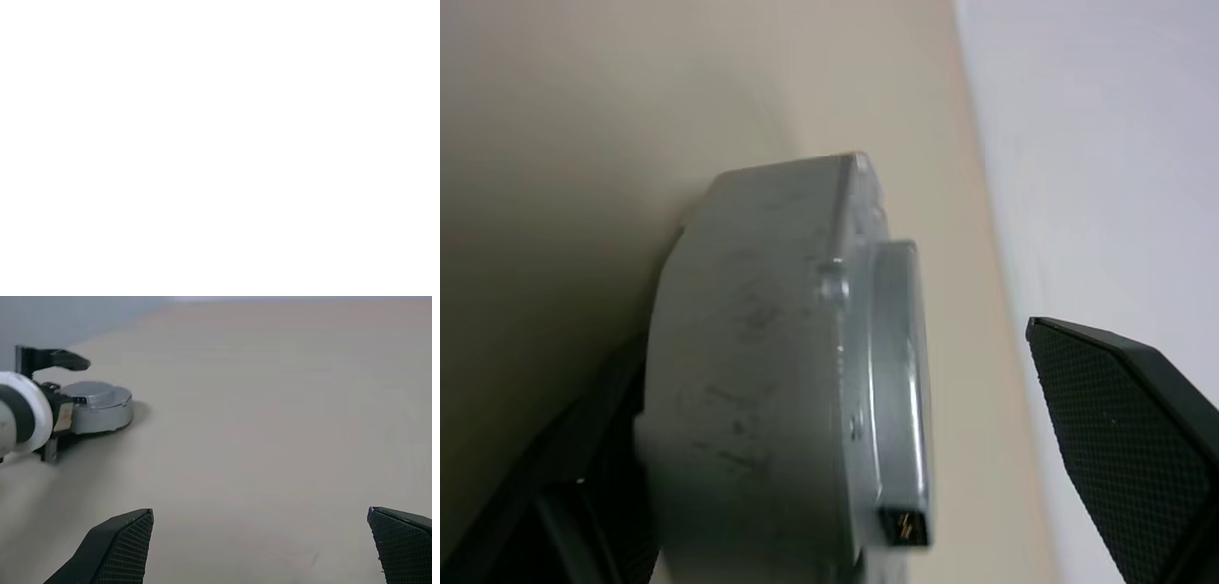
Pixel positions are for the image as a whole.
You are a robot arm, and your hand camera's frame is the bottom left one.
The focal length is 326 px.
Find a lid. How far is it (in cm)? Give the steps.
Location: (99, 401)
Edge pixels: (73, 409), (133, 402)
Apparent span = √((133 - 73)² + (409 - 402)²) = 60 px
Physical span ≈ 5.9 cm
Depth = focal length · physical span / apparent span = 326 · 5.9 / 60 = 32.1 cm
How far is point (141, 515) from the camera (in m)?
0.095
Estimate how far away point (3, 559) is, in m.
0.238
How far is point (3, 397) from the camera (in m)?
0.244
